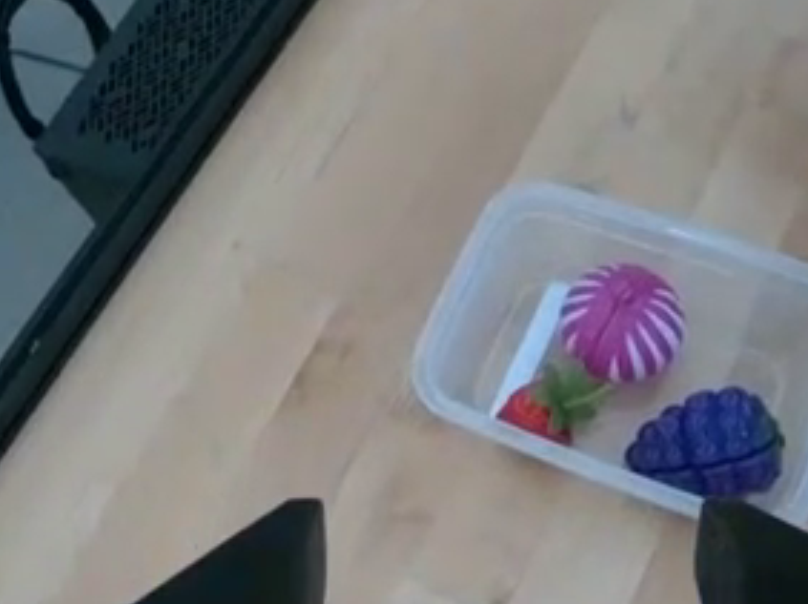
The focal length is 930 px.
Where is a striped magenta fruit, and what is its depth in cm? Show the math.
Position in the image: (620, 310)
Endpoints: (560, 323), (683, 323)
Size in the image = 683 - 560 = 123 px
Physical size ≈ 5.4 cm
Depth = focal length × physical size / size in the image = 930 × 5.4 / 123 = 40.8 cm
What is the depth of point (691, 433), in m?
0.38
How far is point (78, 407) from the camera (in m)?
0.46
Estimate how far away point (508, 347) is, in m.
0.45
